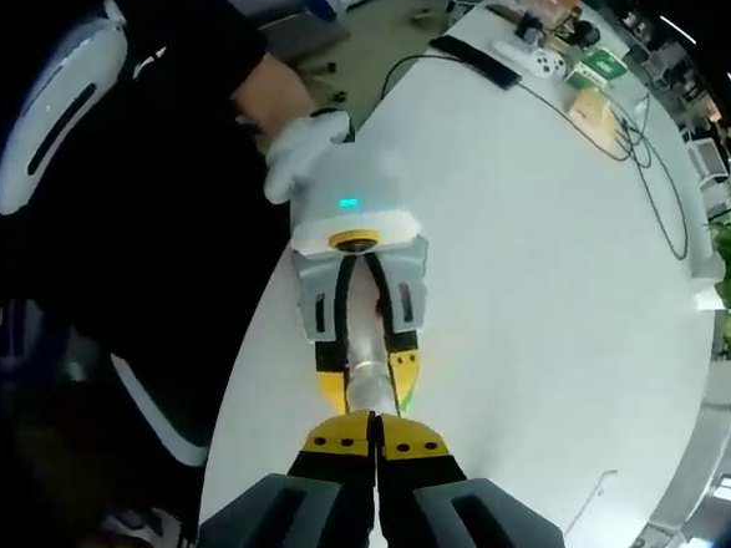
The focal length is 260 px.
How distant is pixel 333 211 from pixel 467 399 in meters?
0.222

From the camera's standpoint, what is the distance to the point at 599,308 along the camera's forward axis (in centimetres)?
24.8

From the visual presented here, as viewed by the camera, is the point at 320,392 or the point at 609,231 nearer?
the point at 320,392

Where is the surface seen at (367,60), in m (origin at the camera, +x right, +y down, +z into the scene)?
(-0.018, -1.352, 1.266)

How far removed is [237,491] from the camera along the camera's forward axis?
0.648 ft

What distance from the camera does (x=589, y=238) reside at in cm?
26.5

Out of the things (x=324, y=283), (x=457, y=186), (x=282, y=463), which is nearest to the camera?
(x=324, y=283)

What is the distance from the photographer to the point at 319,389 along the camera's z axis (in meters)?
0.226

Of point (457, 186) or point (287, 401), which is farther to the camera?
point (457, 186)

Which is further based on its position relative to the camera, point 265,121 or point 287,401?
point 265,121

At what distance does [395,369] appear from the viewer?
173mm

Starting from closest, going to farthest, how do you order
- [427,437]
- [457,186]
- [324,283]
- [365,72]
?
[427,437] → [324,283] → [457,186] → [365,72]

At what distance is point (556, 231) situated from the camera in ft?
0.863

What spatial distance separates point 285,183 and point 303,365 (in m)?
0.167

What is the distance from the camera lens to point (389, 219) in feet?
0.392

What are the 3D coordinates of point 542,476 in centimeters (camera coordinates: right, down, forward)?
(22.3, 26.1, 20.6)

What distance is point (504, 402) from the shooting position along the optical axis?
227 mm

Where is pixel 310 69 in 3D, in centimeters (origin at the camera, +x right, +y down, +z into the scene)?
(-34.9, -121.0, 119.1)

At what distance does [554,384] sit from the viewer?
0.230m

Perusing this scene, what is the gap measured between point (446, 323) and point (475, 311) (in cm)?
3.3

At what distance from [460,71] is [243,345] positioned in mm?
475

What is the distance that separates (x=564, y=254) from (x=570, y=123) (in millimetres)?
276

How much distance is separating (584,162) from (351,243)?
0.427 metres
